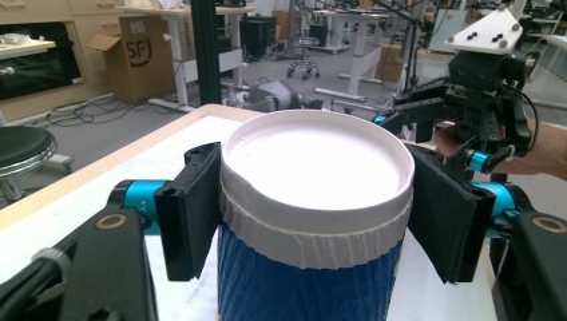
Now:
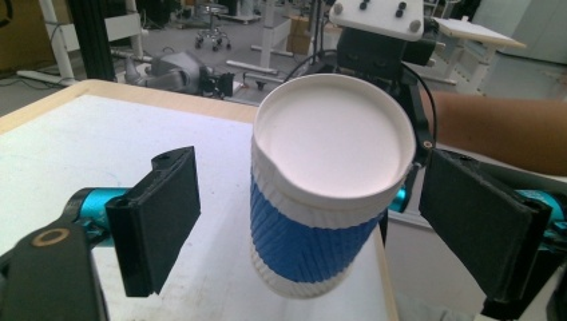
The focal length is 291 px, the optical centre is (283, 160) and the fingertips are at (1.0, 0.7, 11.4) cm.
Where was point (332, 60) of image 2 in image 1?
[445, 81]
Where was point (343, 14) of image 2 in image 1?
[454, 41]
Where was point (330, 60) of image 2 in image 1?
[442, 81]
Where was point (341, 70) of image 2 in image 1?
[455, 87]
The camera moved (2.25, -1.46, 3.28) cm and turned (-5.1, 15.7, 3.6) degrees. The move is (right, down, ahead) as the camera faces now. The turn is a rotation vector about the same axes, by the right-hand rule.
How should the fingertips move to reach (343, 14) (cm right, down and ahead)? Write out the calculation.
Match in image 1: (454, 41)
Lens distortion: too large to triangulate
Estimated depth ≈ 16.9 cm
Right of the camera = (x − centre x) × depth / focal length = (343 − 283) × 16.9 / 291 = 3.5 cm
Down from the camera = (y − centre y) × depth / focal length = (14 − 160) × 16.9 / 291 = -8.5 cm
From the fingertips = (right, down, depth) − fingertips = (3.5, -8.5, 16.9) − (1.0, 0.7, 11.4) = (2.5, -9.2, 5.5) cm
Between the fingers? no
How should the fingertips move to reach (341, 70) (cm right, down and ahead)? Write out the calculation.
Match in image 1: (455, 87)
Lens distortion: small, but the shift is too small to rely on once the turn is undone
Estimated depth ≈ 20.7 cm
Right of the camera = (x − centre x) × depth / focal length = (341 − 283) × 20.7 / 291 = 4.1 cm
Down from the camera = (y − centre y) × depth / focal length = (70 − 160) × 20.7 / 291 = -6.4 cm
From the fingertips = (right, down, depth) − fingertips = (4.1, -6.4, 20.7) − (1.0, 0.7, 11.4) = (3.1, -7.1, 9.3) cm
Between the fingers? no
